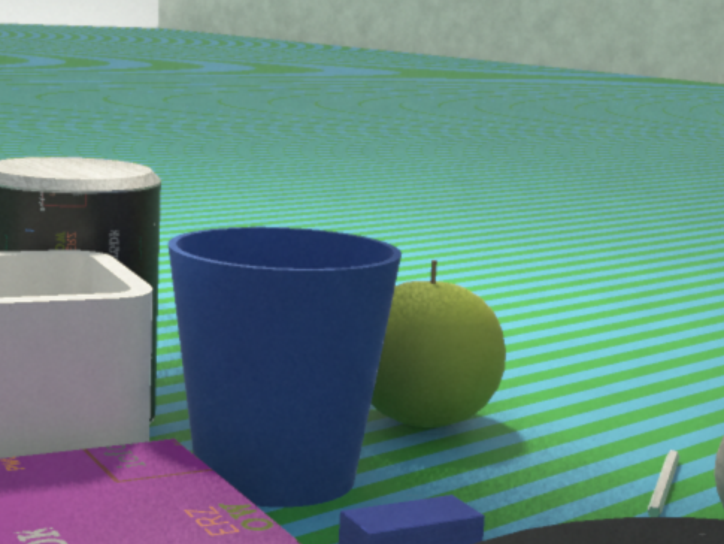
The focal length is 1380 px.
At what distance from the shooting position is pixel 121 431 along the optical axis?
0.473 metres

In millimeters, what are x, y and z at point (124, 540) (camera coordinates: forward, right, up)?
(385, -66, -75)

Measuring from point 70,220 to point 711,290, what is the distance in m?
0.545

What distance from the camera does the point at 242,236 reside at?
557mm

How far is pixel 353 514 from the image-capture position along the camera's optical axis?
470 mm

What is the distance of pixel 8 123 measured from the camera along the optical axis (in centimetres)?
176.3

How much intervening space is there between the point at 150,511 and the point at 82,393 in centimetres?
7.2

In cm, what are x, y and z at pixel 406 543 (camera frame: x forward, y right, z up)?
(46.3, 1.5, -9.1)

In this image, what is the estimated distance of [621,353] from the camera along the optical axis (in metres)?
0.765

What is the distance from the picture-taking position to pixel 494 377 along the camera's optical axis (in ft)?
1.963

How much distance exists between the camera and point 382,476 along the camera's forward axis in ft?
1.802

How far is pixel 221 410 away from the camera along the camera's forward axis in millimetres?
503

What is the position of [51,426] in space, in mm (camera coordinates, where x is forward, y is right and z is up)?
(462, -103, -51)

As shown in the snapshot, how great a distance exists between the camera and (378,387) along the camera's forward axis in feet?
1.949
